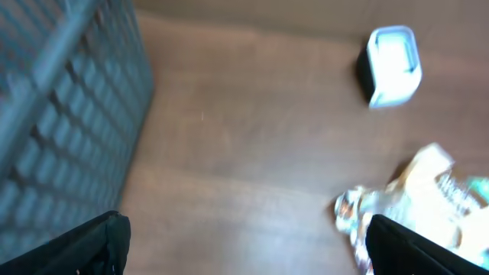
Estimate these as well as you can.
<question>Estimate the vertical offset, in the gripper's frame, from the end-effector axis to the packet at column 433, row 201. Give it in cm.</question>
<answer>The gripper should go 17.1 cm down.</answer>
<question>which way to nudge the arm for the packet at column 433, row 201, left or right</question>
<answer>Right for the packet at column 433, row 201.</answer>
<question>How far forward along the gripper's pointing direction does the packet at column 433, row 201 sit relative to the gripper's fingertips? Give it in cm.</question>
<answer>Still 21.5 cm.</answer>
